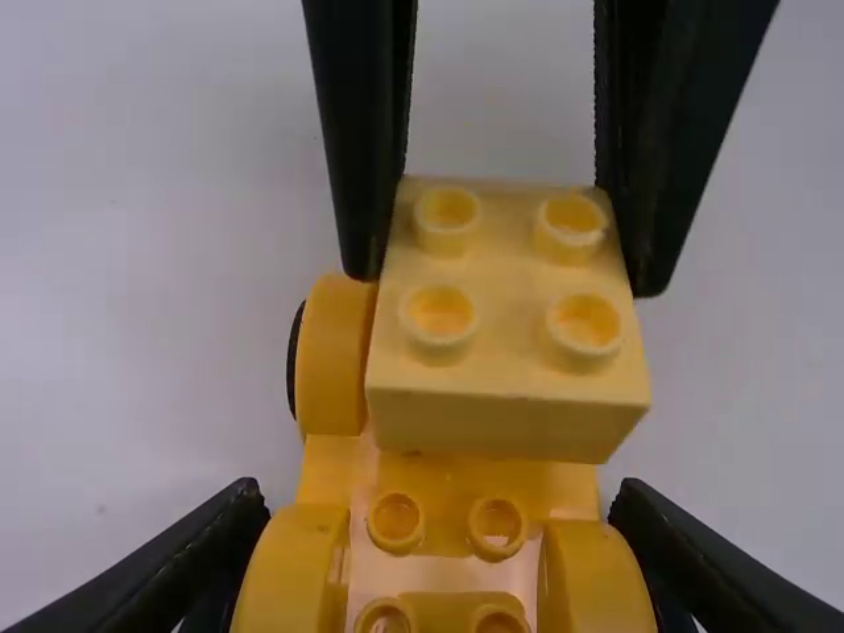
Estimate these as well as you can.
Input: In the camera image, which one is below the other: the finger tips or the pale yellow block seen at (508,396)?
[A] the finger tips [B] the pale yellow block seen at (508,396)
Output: [A]
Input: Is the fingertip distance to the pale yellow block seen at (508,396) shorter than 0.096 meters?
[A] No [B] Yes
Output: [B]
